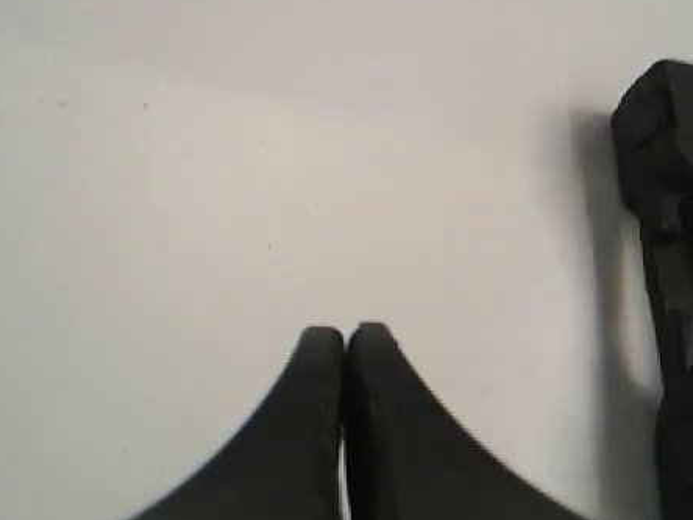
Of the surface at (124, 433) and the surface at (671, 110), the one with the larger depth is the surface at (671, 110).
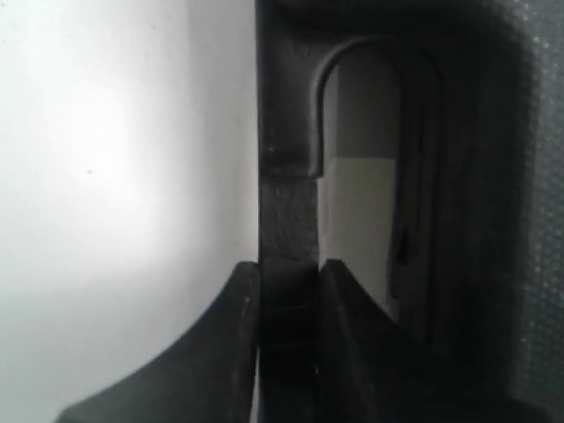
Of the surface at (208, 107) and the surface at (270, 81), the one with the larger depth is the surface at (208, 107).
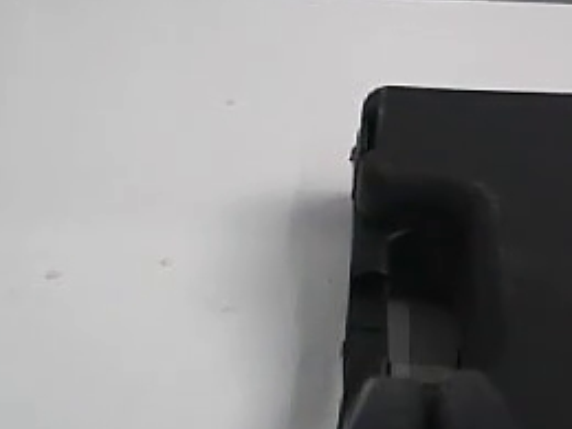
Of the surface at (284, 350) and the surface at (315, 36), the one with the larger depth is the surface at (315, 36).
